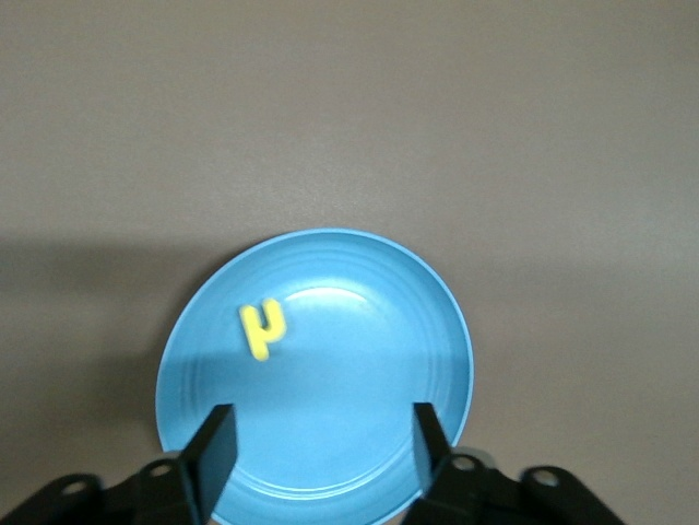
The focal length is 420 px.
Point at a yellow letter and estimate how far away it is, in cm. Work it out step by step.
Position in the image: (263, 330)
Edges: (245, 335), (285, 323)
Span in pixels = sqrt((285 - 245)^2 + (335 - 323)^2) = 42 px
Physical span ≈ 2.5 cm
Distance from the camera = focal length * physical span / span in pixels = 420 * 2.5 / 42 = 25.0 cm
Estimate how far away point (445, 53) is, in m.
0.292
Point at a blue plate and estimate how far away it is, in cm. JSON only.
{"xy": [360, 361], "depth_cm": 28.5}
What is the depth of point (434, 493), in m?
0.096
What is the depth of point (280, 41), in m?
0.261
